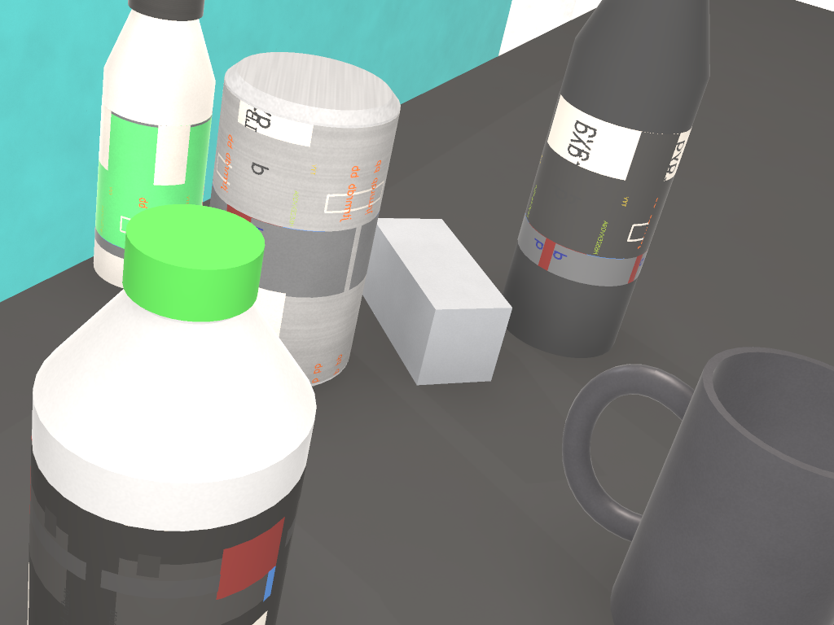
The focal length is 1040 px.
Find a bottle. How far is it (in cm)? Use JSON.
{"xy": [169, 440], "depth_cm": 22.3}
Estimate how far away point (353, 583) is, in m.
0.341
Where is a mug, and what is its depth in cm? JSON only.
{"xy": [722, 493], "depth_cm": 29.9}
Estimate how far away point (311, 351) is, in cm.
41.3
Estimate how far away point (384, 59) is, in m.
1.283
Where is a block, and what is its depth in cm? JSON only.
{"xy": [434, 302], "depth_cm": 43.3}
